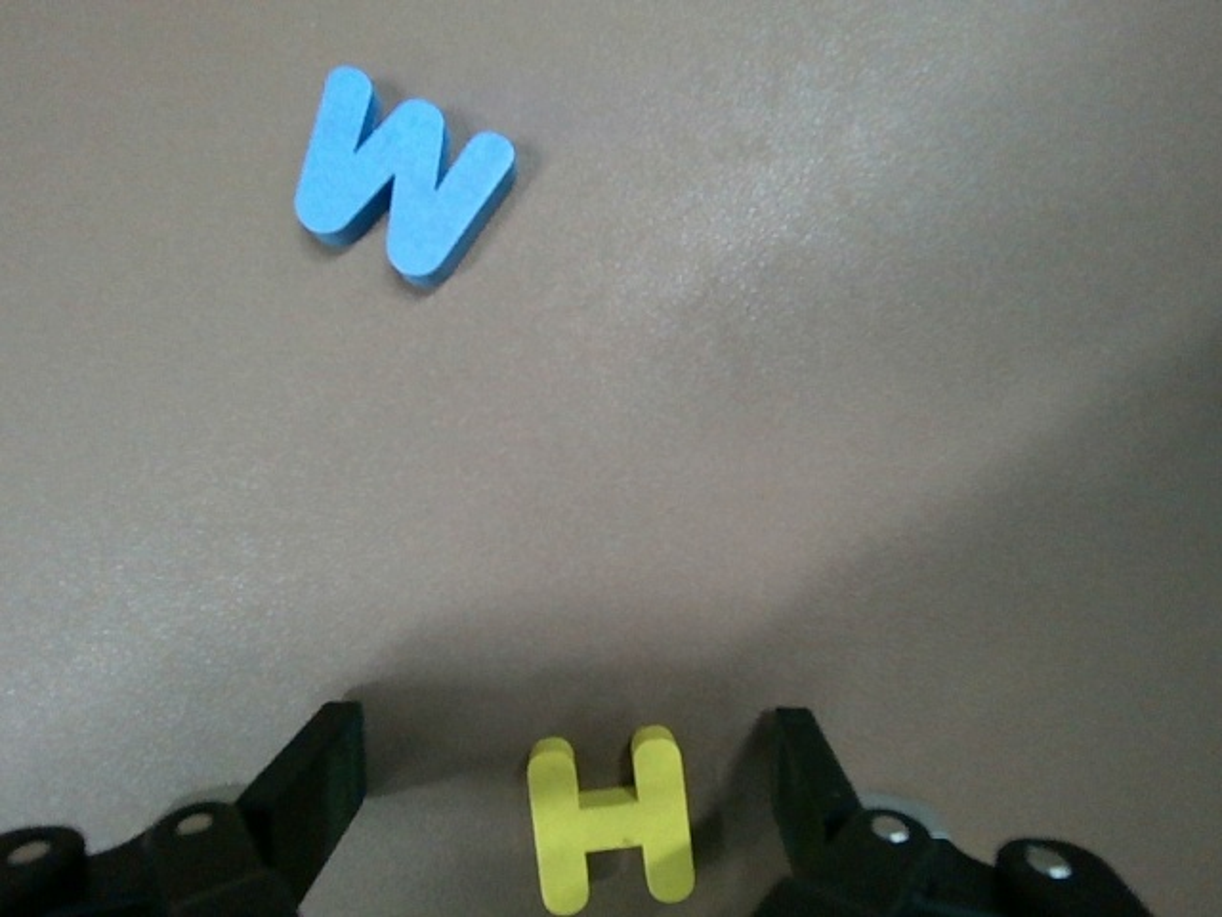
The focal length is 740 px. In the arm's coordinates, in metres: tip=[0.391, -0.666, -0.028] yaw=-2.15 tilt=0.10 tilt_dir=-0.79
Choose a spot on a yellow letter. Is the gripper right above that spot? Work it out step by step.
Yellow letter: at (642, 816)
Spot straight below the gripper: (570, 746)
Gap right in the picture ~ 0.014 m
Gap up in the picture ~ -0.004 m
Picture right, in the arm's axes = (cos(yaw), sin(yaw)) = (cos(-2.15), sin(-2.15)) = (-0.547, -0.837)
Picture up, in the arm's axes = (-sin(yaw), cos(yaw)) = (0.837, -0.547)
Move = gap right * picture right + gap up * picture up = 0.014 * (-0.547, -0.837) + (-0.004) * (0.837, -0.547) = (-0.011, -0.010) m
New position = tip + move = (0.391, -0.666) + (-0.011, -0.010) = (0.380, -0.676) m
Length of the move = sqrt((-0.011)**2 + (-0.010)**2) = 0.015 m
Lined up (within 0.02 m)? 0.015 < 0.02, so yes
